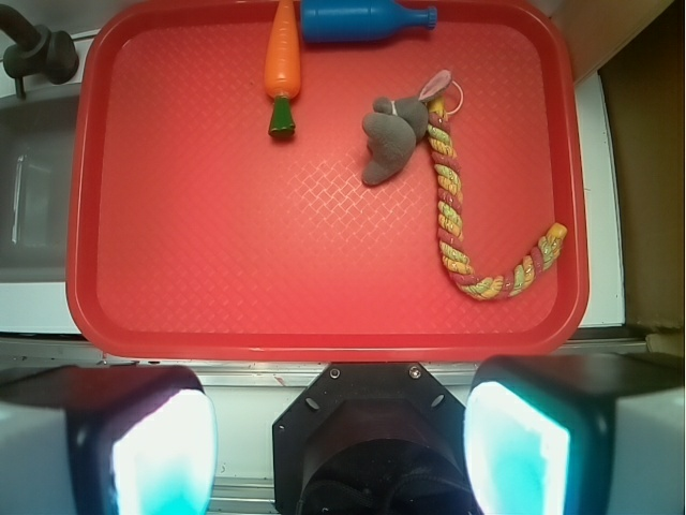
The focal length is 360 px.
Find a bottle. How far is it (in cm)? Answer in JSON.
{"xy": [327, 20], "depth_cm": 27.8}
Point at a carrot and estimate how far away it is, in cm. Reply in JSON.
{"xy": [282, 64], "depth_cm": 28.1}
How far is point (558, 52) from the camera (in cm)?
27.6
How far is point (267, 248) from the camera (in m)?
0.29
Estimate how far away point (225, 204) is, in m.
0.29
